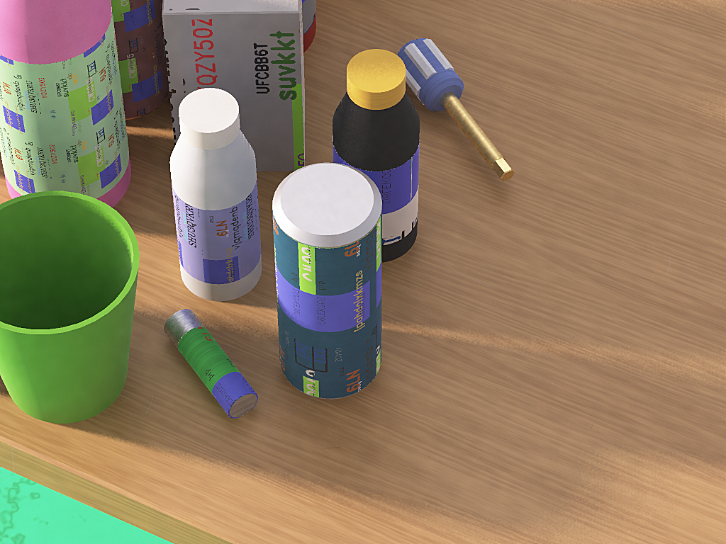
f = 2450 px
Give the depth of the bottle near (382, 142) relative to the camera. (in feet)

4.1 feet

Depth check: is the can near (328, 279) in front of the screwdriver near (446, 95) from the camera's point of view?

yep

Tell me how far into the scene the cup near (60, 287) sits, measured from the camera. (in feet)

4.2 feet

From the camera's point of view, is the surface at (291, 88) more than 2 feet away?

yep

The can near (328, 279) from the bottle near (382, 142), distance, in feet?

0.3 feet

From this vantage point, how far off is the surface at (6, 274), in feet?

4.1 feet

